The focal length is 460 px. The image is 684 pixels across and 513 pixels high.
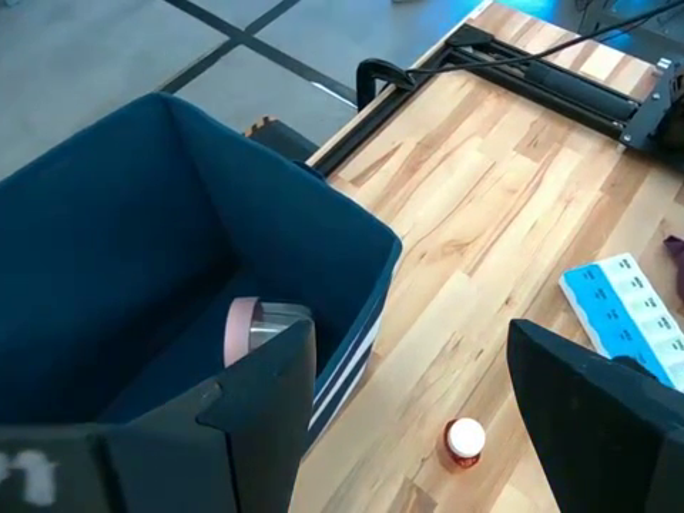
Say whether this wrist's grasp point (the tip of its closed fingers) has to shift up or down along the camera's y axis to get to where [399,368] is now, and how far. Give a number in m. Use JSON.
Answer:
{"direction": "down", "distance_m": 0.108}

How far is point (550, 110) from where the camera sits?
0.706 meters

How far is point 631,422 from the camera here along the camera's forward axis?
0.199 feet

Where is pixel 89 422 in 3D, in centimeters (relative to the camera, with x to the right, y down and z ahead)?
(-27.3, 18.0, 51.3)

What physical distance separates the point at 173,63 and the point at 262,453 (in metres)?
2.427

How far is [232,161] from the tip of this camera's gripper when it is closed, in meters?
0.330

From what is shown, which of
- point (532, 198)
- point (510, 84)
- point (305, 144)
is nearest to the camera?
point (532, 198)

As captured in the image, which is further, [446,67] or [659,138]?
[446,67]

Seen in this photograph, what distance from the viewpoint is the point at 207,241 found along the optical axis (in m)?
0.533

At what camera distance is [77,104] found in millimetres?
2074

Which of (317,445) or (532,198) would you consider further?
(532,198)

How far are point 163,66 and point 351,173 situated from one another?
1.872 meters

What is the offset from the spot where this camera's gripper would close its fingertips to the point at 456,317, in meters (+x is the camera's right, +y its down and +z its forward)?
(0.121, 0.053, 0.441)

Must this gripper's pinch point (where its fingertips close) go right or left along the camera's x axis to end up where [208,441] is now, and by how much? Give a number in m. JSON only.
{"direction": "left", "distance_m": 0.034}

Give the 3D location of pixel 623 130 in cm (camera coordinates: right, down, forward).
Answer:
(41.4, -18.6, 64.8)

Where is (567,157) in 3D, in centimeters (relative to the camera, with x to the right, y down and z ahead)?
(33.3, -14.6, 65.7)

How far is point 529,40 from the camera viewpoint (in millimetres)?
781

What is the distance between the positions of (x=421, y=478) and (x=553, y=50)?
0.695 metres

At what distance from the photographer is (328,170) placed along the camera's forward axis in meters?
0.672

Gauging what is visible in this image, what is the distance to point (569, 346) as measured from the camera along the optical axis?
0.085 m

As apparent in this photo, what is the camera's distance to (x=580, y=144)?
0.667 meters

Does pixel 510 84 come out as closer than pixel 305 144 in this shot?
Yes

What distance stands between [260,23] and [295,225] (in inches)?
87.71

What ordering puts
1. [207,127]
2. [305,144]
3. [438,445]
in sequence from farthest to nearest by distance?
[305,144], [438,445], [207,127]

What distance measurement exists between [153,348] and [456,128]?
520mm

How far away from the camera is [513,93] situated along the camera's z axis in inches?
28.77

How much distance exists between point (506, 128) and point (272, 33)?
1.886 m
